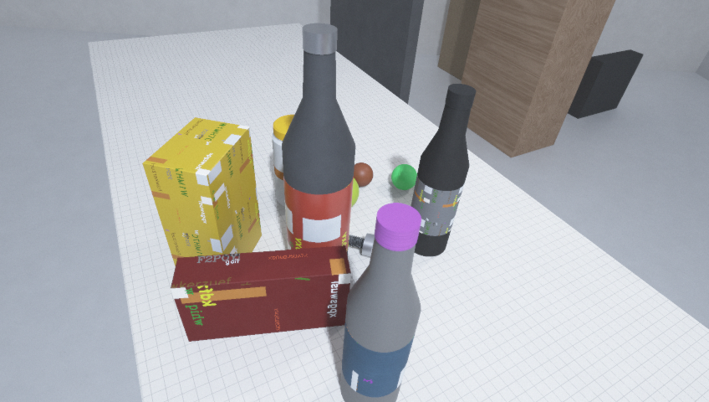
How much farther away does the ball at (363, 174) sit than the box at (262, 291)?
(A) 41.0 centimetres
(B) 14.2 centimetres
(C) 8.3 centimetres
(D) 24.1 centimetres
D

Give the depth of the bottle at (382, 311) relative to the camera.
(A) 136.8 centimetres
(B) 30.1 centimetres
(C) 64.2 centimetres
B

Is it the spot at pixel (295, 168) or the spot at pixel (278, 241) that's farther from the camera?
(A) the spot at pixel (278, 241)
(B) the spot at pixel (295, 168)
A

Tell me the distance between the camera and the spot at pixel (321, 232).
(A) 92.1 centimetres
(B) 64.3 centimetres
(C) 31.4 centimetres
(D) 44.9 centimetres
D

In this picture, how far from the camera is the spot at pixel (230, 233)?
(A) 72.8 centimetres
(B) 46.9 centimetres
B

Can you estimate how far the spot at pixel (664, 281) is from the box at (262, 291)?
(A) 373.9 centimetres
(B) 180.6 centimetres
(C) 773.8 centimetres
B

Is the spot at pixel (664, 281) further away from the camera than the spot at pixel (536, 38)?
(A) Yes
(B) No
B

